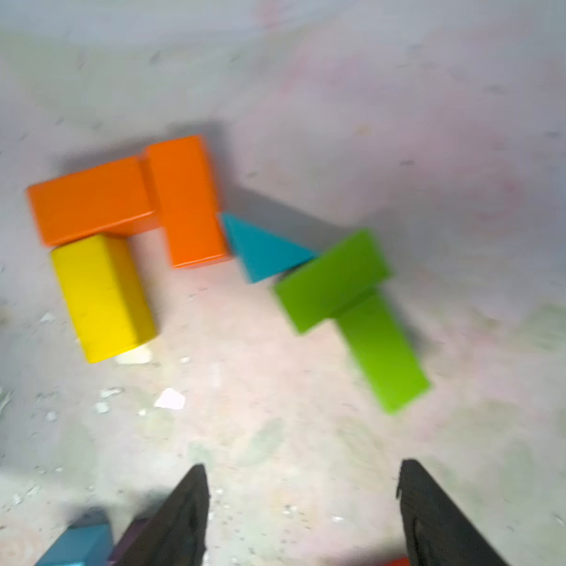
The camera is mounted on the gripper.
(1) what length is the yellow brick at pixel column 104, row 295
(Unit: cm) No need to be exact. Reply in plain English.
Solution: It measures roughly 6 centimetres.
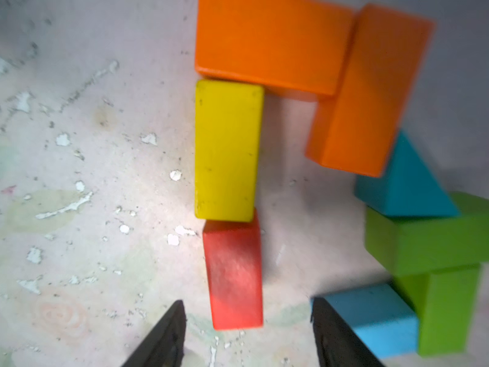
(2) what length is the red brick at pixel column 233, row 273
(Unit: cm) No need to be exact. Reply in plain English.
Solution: It measures roughly 6 centimetres.
